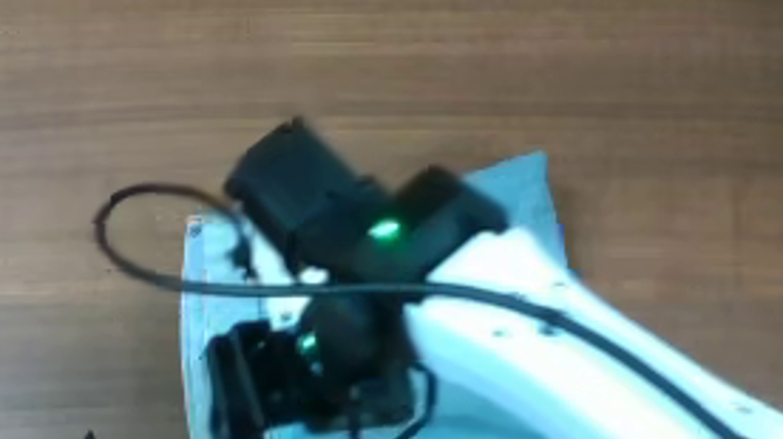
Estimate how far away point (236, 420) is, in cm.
72.7
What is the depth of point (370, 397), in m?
0.734
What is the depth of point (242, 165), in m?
0.649
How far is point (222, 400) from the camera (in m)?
0.726
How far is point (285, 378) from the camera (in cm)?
71.9
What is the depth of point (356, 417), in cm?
73.2
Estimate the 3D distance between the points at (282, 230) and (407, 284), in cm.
12.0
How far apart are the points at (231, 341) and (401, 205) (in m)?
0.177
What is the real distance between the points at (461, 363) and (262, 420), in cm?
17.5
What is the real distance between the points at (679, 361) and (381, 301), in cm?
13.5
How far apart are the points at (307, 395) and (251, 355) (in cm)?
3.8
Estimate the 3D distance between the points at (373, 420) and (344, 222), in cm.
15.6
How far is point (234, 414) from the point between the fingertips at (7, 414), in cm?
13.3
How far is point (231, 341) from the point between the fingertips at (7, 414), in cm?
13.9
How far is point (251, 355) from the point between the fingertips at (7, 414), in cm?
14.9
